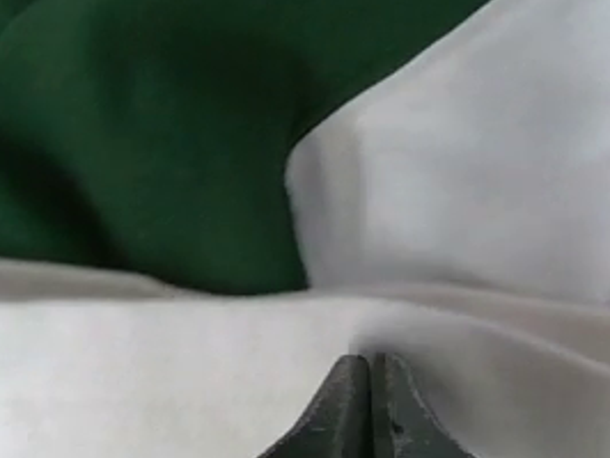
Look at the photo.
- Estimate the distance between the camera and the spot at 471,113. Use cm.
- roughly 14.3 cm
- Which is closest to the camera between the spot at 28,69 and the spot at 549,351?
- the spot at 549,351
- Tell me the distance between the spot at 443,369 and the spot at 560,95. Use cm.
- roughly 4.7 cm
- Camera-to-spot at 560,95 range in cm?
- roughly 13.8 cm
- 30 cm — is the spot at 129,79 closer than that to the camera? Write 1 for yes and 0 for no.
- 1
